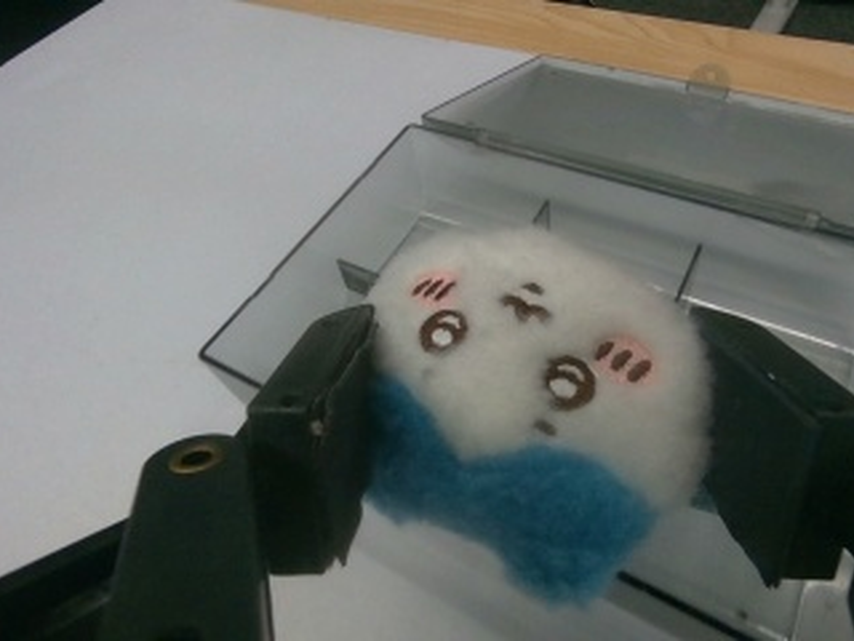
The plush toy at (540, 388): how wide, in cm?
That'd be about 4.8 cm.
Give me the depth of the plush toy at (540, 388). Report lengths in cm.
Somewhere near 7.2 cm.
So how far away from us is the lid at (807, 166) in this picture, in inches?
10.0 in or so.
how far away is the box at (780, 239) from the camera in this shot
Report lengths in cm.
It's 18.9 cm away.
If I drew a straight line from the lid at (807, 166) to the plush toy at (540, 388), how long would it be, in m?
Approximately 0.242 m.
